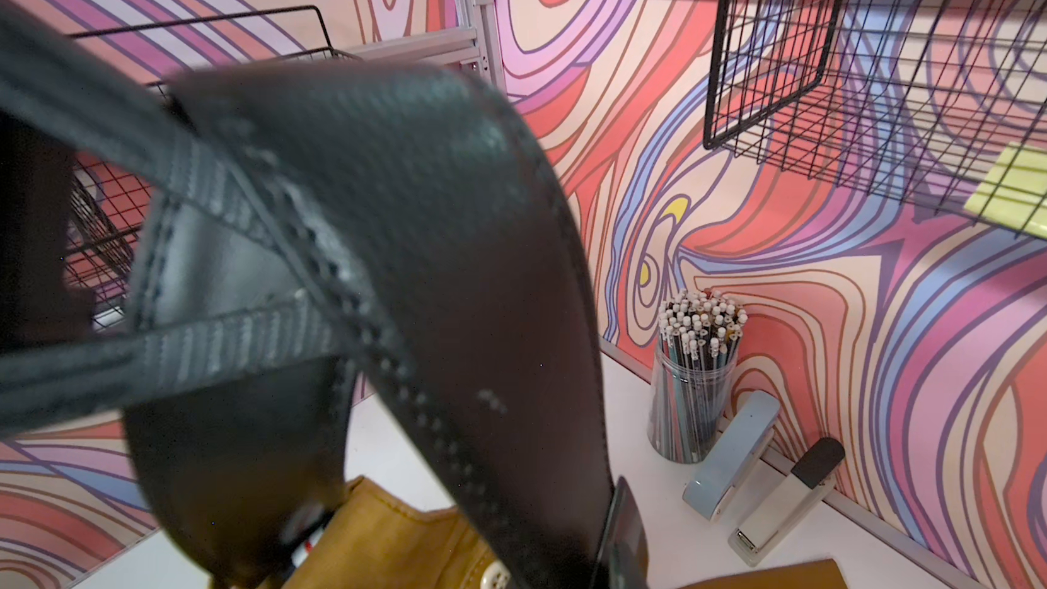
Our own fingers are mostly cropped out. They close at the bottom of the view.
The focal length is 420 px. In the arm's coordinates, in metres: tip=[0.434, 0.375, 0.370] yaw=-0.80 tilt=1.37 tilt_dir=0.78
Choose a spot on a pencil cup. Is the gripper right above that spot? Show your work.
Pencil cup: at (690, 391)
Going straight down, the gripper lands at: (582, 568)
Offset right in the image ≈ 0.109 m
Offset up in the image ≈ 0.267 m
Image right, in the arm's axes = (cos(yaw), sin(yaw)) = (cos(-0.80), sin(-0.80)) = (0.697, -0.717)
Image up, in the arm's axes = (-sin(yaw), cos(yaw)) = (0.717, 0.697)
Move = offset right × image right + offset up × image up = 0.109 × (0.697, -0.717) + 0.267 × (0.717, 0.697) = (0.267, 0.108) m
Goal = tip + move = (0.434, 0.375) + (0.267, 0.108) = (0.701, 0.483) m
Length of the move = √(0.267² + 0.108²) = 0.288 m
Lined up (within 0.02 m)? 0.288 ≥ 0.02, so no
